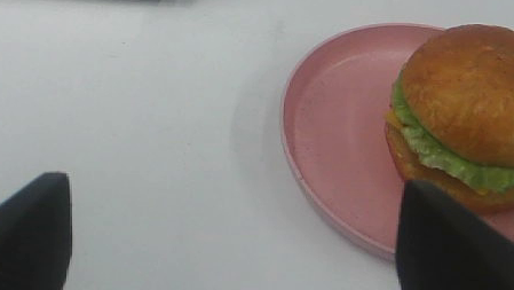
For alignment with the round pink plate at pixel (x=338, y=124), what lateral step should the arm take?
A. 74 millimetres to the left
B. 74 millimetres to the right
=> B
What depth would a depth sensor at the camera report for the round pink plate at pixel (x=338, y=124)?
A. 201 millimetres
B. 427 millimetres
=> B
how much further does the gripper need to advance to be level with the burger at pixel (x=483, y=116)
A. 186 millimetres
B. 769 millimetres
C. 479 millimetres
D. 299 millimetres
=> A
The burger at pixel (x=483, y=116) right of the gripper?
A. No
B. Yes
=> B
